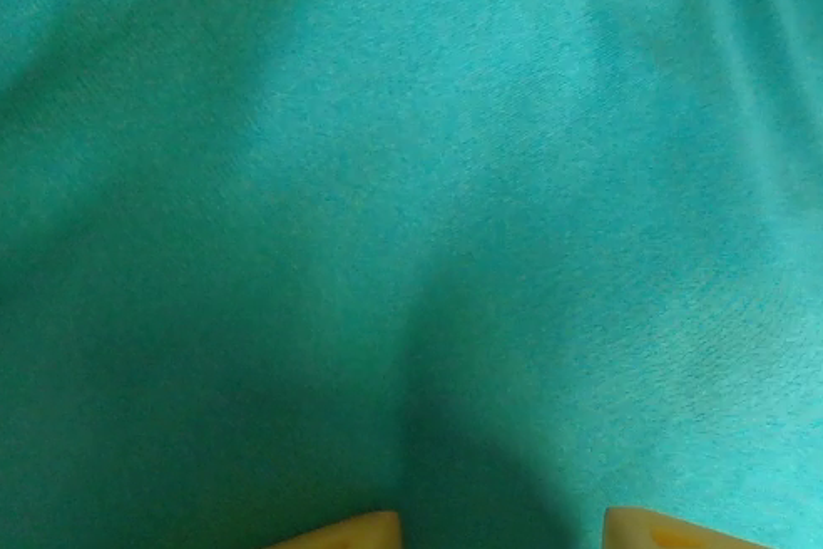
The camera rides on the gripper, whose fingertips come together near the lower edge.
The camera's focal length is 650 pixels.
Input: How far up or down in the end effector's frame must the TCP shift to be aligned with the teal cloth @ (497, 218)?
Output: Up: 3.5 cm.
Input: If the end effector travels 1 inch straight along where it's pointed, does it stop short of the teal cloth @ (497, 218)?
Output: Yes.
